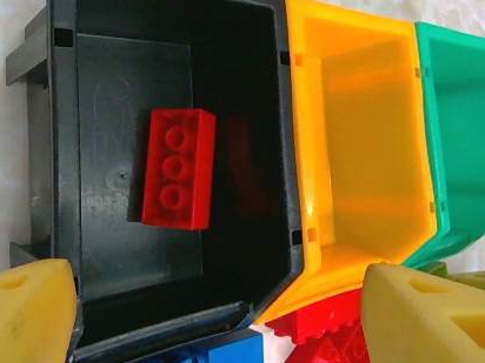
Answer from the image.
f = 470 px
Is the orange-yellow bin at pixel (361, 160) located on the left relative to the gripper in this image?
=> Nope.
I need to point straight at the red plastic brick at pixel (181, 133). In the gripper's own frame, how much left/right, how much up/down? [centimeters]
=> It's 2.0 cm to the left and 4.8 cm down.
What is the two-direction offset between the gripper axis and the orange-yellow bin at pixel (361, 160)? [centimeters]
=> To line the gripper up with the orange-yellow bin at pixel (361, 160) in its own frame, it should move 10.3 cm to the right and 10.2 cm down.
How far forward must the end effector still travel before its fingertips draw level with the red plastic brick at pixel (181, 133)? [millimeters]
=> Approx. 155 mm.
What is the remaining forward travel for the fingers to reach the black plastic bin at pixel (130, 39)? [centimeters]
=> About 19.1 cm.
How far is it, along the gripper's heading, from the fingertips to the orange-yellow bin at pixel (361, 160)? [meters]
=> 0.217 m forward.
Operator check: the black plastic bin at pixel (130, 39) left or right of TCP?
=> I'm going with left.
